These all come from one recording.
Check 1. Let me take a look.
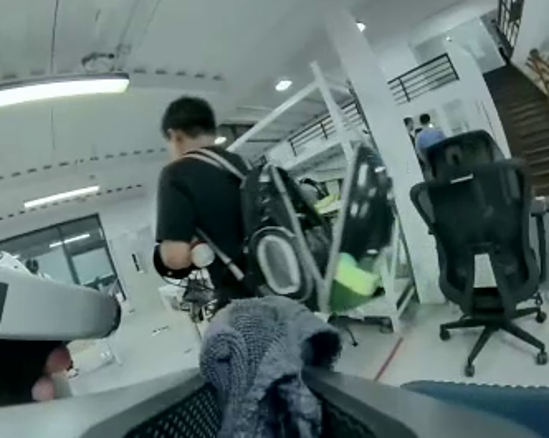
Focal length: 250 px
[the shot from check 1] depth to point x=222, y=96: 9.3 ft
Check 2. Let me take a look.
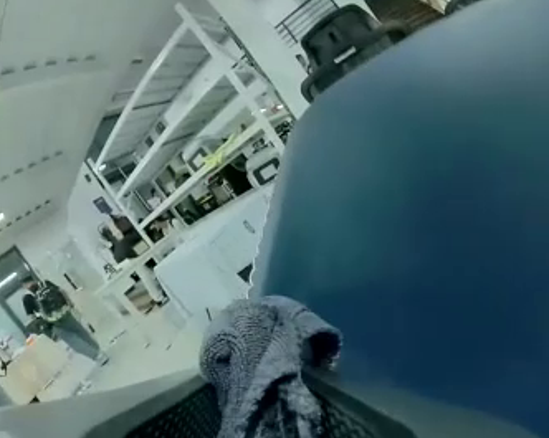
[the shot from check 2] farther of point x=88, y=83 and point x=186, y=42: Point x=88, y=83
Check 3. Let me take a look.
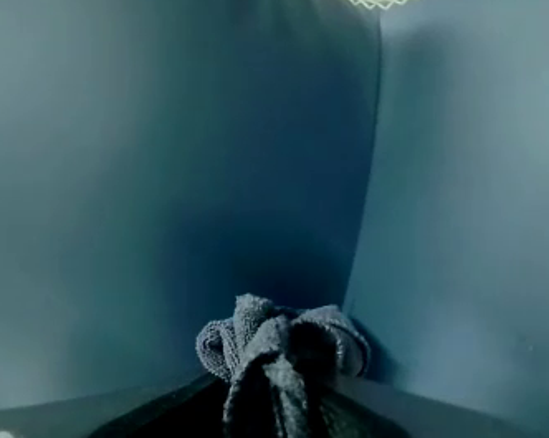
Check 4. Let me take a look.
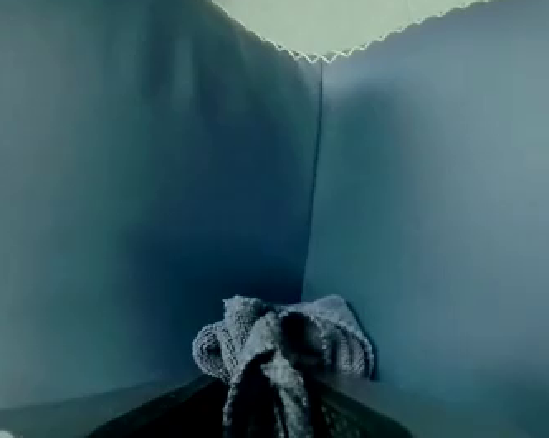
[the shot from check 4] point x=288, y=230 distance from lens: 0.5 ft
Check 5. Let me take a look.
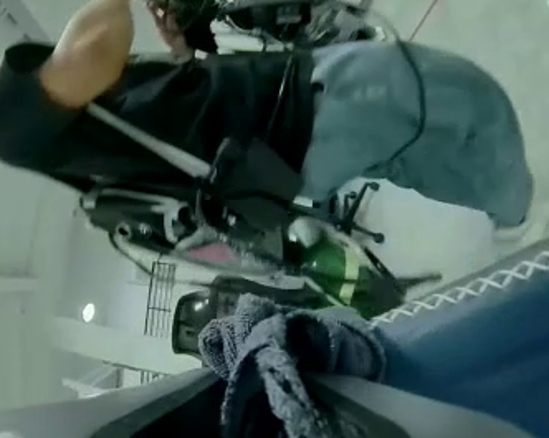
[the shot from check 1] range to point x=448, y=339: 4.1 ft
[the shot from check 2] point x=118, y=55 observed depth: 7.2 ft
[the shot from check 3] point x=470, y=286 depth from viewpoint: 0.3 ft
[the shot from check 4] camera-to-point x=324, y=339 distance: 0.3 ft
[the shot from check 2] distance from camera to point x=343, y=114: 0.5 ft
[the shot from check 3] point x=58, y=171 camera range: 0.3 ft
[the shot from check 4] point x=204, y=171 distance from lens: 0.4 ft
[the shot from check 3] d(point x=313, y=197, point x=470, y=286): 0.3 ft
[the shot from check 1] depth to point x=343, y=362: 4.8 ft
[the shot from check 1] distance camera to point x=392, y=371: 3.9 ft
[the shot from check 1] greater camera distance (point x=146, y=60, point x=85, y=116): Point x=85, y=116
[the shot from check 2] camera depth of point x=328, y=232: 0.5 ft
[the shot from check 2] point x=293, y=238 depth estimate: 0.5 ft
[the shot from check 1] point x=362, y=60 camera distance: 6.0 ft
